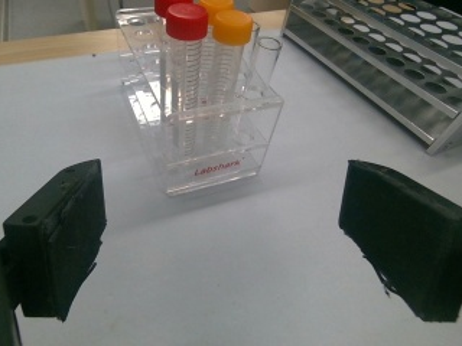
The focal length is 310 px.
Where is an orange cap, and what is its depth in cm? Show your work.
Location: (231, 32)
Endpoints: (214, 28), (251, 28)
Apparent span = 251 - 214 = 37 px
Physical span ~ 2.0 cm
Distance from the camera = focal length * physical span / apparent span = 310 * 2.0 / 37 = 16.8 cm
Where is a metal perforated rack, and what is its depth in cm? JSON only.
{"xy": [410, 52], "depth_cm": 28.4}
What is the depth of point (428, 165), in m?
0.277
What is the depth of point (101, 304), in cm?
18.1
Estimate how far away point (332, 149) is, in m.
0.283
